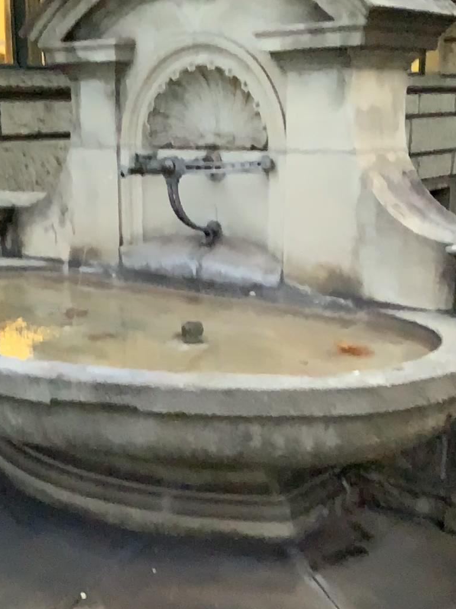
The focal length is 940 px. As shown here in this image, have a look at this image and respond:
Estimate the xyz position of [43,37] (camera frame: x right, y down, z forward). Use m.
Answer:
(-0.83, -1.20, 4.28)

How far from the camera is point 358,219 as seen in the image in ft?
12.0

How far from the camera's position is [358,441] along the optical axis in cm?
276

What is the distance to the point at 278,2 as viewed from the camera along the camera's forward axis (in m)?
3.62

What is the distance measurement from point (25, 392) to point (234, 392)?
0.64 metres

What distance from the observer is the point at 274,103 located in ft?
12.4

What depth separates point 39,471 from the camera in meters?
3.59

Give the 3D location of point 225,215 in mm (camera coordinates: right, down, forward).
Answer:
(-13, -384, 4090)

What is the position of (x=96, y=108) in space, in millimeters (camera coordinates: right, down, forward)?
(-606, -900, 4373)

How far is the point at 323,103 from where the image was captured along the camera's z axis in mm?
3576

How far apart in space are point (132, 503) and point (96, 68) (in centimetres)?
200

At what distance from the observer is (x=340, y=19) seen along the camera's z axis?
342cm

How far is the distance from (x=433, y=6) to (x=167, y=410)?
1.93 meters

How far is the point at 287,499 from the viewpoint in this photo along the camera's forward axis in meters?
3.45

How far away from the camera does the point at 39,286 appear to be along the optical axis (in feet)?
15.5

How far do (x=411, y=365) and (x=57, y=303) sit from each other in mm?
2292
